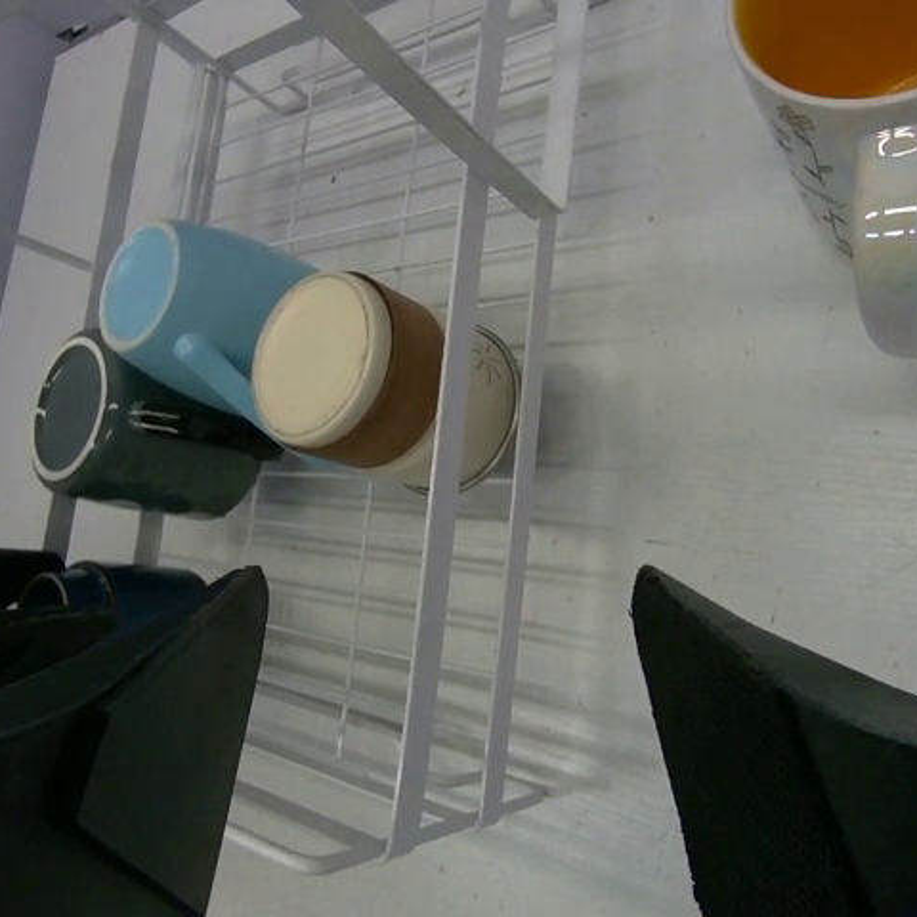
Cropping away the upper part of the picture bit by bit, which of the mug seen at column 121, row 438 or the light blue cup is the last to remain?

the mug

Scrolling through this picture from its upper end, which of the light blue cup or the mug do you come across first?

the light blue cup

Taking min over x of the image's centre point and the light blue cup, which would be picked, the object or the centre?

the object

